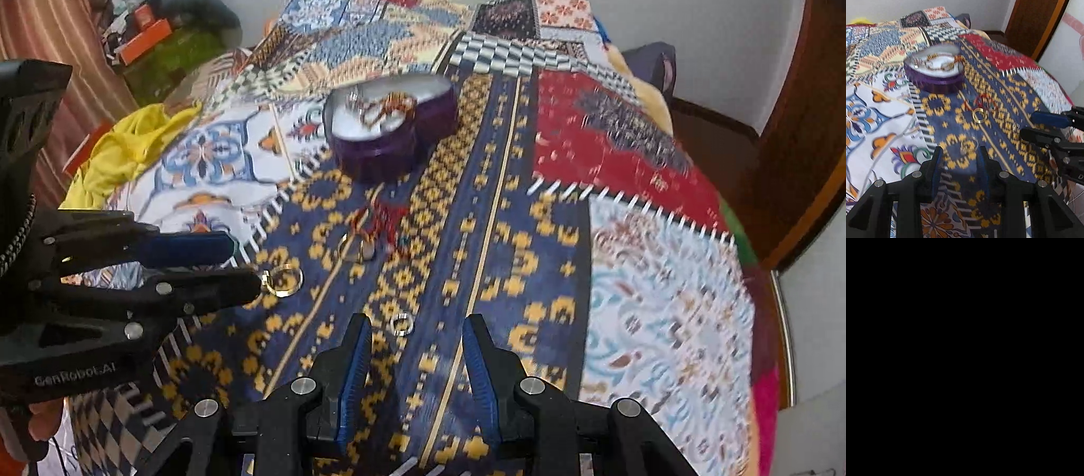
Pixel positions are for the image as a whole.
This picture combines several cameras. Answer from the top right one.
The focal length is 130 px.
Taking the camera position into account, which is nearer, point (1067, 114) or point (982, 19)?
point (1067, 114)

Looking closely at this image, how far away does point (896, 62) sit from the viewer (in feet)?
0.66

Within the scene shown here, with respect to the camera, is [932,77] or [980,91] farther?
[980,91]

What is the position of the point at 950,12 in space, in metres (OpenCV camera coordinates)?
(-0.153, -1.242, 1.120)

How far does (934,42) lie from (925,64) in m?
0.11

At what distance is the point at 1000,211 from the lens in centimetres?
10.1

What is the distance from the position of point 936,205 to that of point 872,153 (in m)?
0.08

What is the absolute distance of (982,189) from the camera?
0.12 meters

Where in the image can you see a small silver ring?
(967,145)

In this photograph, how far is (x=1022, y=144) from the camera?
0.15 metres

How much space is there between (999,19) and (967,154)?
2.17 m

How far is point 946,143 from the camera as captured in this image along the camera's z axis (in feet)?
0.47

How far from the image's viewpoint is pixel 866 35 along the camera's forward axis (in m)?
0.32

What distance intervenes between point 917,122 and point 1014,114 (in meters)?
0.13

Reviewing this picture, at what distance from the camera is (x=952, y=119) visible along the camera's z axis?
16.0 cm

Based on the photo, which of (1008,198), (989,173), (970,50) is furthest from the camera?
(970,50)

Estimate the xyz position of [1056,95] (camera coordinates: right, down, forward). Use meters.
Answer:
(0.183, -0.047, 0.209)

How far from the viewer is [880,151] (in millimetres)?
103
